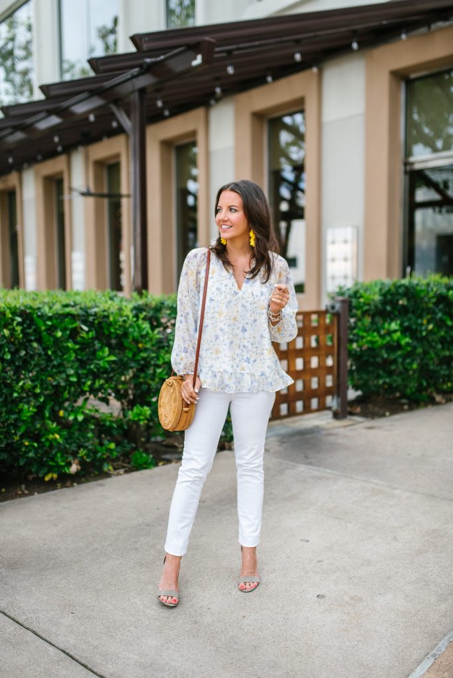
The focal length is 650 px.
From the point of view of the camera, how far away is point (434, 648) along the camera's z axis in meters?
2.60

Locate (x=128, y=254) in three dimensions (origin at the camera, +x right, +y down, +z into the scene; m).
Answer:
(-2.30, -1.97, 15.16)

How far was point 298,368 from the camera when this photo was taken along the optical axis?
6.54m

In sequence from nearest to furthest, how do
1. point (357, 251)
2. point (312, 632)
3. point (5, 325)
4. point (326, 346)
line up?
point (312, 632), point (5, 325), point (326, 346), point (357, 251)

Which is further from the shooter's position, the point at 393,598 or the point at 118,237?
the point at 118,237

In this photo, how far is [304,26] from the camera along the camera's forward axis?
8.49m

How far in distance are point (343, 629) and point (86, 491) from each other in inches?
90.4

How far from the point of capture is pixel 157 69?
26.5 ft

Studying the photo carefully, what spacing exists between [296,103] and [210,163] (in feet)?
7.48

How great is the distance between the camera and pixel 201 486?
304 centimetres

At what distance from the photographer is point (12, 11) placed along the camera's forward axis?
19359mm

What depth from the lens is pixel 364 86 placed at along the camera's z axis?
10156 mm

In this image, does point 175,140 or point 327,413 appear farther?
point 175,140

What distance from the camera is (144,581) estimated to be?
10.4 feet

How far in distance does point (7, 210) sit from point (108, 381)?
736 inches

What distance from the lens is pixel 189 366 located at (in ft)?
9.86

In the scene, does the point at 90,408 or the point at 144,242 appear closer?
the point at 90,408

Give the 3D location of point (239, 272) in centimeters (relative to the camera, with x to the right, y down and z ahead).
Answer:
(6, -32, 309)

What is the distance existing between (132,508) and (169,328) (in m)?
1.65

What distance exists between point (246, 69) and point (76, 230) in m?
8.25

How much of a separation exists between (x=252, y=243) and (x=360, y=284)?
431cm

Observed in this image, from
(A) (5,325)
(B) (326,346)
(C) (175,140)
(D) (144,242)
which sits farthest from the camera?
(C) (175,140)

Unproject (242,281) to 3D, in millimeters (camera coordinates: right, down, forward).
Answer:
(77, -272, 3076)
